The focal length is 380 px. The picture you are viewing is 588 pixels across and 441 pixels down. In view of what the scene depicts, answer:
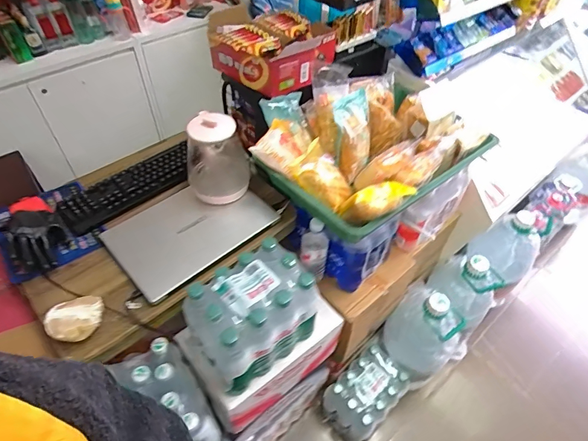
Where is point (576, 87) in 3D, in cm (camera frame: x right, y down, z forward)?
(114.4, -53.8, 154.7)

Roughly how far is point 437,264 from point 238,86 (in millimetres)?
900

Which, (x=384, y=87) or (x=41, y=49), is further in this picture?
(x=41, y=49)

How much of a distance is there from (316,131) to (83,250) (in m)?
0.60

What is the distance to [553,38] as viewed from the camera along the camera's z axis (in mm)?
1538

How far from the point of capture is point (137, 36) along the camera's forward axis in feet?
5.43

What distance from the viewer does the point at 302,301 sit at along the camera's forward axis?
2.506ft

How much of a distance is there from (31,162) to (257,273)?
4.316 feet

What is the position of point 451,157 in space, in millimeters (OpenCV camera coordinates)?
(378, -152, 920)

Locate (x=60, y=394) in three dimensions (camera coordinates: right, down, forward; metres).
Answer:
(-0.152, 0.114, 0.250)

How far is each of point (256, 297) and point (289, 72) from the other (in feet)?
1.69

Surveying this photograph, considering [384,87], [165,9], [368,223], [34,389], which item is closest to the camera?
[34,389]

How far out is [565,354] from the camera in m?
1.48

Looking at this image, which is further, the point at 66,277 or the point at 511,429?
the point at 511,429

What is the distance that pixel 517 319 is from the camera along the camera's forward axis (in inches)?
67.91

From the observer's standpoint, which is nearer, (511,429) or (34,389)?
(34,389)

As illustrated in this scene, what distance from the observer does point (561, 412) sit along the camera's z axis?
4.471 feet

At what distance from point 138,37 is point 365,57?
1098mm

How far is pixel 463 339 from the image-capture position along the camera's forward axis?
1415mm

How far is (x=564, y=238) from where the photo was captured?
1765 mm

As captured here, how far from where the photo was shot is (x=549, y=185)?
1.62 metres

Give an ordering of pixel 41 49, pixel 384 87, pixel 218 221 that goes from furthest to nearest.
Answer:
pixel 41 49 → pixel 384 87 → pixel 218 221

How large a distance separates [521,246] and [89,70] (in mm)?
1770
